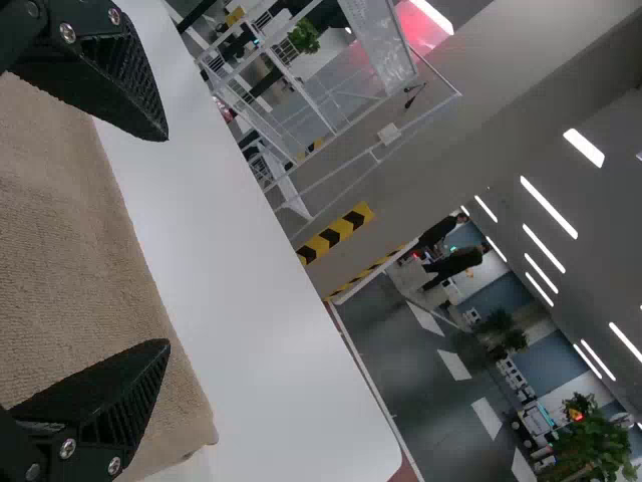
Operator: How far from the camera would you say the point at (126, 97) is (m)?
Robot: 0.140
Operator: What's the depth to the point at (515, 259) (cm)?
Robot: 802.4
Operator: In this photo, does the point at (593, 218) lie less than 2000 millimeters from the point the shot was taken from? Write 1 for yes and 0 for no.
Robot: 0
